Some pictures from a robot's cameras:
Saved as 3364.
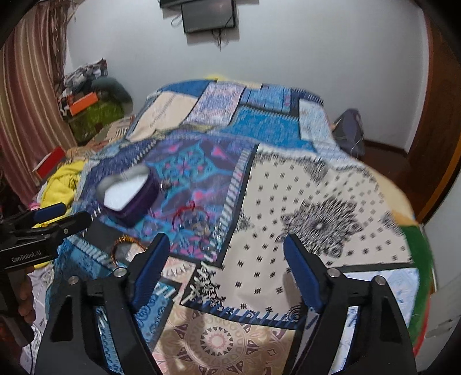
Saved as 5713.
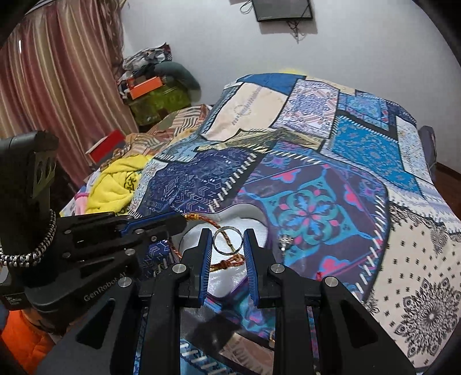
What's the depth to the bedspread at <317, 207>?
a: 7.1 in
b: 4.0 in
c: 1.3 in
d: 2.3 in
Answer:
a
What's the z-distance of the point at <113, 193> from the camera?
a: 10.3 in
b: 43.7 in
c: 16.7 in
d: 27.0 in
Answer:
c
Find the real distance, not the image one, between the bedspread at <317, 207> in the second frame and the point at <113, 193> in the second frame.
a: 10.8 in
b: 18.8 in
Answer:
b
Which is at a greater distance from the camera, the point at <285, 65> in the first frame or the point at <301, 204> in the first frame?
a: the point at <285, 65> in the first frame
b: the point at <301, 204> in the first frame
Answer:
a
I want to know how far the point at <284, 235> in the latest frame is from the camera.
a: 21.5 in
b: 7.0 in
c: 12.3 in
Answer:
b
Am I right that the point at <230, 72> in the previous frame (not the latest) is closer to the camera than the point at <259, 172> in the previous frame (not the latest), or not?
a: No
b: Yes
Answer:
a
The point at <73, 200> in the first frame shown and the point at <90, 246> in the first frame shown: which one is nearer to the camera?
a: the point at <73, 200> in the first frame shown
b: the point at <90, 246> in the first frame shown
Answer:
b
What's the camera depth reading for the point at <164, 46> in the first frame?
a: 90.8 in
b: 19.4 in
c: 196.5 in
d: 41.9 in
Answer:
d
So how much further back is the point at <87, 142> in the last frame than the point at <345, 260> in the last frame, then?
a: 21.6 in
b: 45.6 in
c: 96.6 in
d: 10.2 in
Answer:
b
